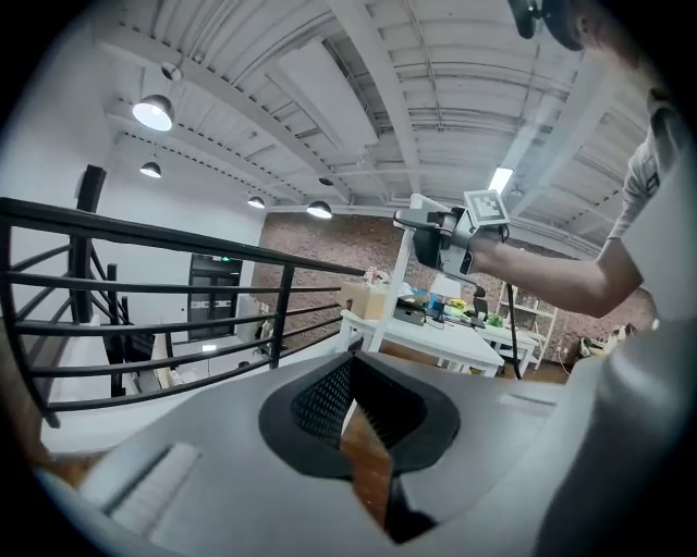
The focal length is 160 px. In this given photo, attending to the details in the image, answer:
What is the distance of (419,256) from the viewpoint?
31.7cm

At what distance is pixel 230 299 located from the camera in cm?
570.2

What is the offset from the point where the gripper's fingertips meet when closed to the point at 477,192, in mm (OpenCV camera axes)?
(204, -186, 104)

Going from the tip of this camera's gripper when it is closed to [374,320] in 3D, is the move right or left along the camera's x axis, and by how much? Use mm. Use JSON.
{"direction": "right", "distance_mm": 121}

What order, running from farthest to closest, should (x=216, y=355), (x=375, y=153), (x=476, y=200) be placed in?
(x=375, y=153), (x=216, y=355), (x=476, y=200)

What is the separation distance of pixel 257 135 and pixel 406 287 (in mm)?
3671

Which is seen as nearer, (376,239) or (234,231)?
(376,239)

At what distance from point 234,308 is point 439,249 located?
7438 mm

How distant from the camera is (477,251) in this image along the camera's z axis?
225mm

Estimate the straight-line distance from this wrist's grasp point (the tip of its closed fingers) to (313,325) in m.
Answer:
1.44

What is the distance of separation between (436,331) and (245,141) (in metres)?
4.36

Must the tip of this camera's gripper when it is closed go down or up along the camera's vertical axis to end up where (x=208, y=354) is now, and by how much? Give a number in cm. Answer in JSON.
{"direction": "down", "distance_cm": 36.9}

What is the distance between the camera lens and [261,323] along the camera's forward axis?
17.393 feet

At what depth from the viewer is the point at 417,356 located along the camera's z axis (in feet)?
6.64

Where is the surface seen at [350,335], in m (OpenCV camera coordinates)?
(0.009, 0.356, 0.896)

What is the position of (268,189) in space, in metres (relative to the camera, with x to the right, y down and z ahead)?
(-2.803, -2.911, 5.096)

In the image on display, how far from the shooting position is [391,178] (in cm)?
315.1

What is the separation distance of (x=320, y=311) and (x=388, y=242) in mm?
2605

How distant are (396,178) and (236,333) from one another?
25.484ft

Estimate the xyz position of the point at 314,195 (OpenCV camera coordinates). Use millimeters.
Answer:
(-1128, -2554, 5075)

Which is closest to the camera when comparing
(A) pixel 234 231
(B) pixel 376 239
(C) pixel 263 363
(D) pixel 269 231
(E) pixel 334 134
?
(C) pixel 263 363

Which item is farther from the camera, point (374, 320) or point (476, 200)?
point (374, 320)

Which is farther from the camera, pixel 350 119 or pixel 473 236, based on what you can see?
pixel 350 119

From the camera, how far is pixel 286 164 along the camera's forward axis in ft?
11.16

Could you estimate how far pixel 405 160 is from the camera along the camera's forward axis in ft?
6.91

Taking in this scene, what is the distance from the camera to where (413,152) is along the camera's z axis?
2.00 m

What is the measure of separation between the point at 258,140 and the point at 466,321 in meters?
4.35
